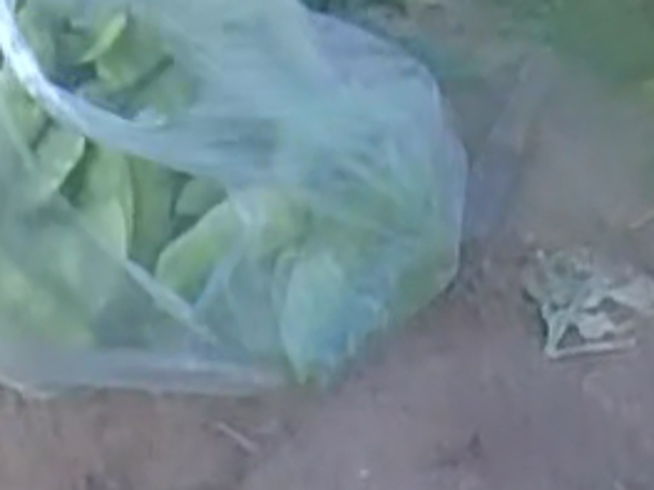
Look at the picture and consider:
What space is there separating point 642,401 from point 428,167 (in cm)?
16.3

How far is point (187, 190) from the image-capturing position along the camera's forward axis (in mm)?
765

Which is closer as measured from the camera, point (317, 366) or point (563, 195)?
point (317, 366)

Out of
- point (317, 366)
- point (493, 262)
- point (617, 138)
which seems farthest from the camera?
point (617, 138)

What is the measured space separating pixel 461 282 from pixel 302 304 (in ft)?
0.365

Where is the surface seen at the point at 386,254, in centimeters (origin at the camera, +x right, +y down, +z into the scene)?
(3.1, 0.5, 73.2)

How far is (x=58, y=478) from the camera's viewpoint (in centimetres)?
75.6

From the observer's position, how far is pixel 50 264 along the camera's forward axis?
69.8 cm

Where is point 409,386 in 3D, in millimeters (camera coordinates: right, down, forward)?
(42, 72, 733)

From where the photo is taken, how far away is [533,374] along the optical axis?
0.744 meters

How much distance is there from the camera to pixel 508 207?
2.770 ft

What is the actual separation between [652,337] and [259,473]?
0.225 metres

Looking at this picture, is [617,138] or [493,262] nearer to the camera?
[493,262]

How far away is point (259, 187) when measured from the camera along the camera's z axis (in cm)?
68.9

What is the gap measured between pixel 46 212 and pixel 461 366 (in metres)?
0.227

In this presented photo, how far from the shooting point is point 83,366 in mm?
718

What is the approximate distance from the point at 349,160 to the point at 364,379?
0.366ft

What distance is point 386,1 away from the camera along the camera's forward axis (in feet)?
3.505

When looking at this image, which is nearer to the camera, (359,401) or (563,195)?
(359,401)

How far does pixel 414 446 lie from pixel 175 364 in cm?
12.4

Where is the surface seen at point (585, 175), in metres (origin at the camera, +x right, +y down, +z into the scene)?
(0.162, -0.044, 0.890)

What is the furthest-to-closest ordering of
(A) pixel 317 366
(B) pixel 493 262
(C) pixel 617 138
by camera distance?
(C) pixel 617 138
(B) pixel 493 262
(A) pixel 317 366

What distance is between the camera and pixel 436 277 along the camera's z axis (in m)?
0.766
